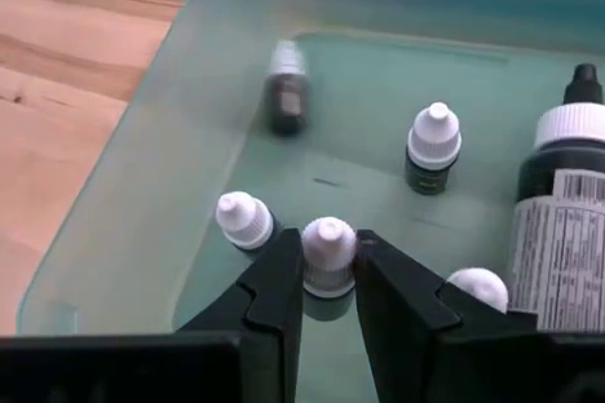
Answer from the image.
Question: A gripper sweeps horizontally across the image from the right edge to the left edge. Which does it pass first, the bottle located at (573, 283) or the white cap located at (435, 138)?
Answer: The bottle

Question: Suppose a toy car drives from the white cap located at (435, 138) straight to the photo's right side. Does it have to cross the middle of the photo?
Answer: No

Question: If y grows downward from the top of the photo, does the white cap located at (435, 138) have a smaller y than the bottle located at (573, 283)?
Answer: Yes

Question: To get the bottle located at (573, 283) out of the picture by the longest sideways route, do I slide it left or right?
Answer: Left

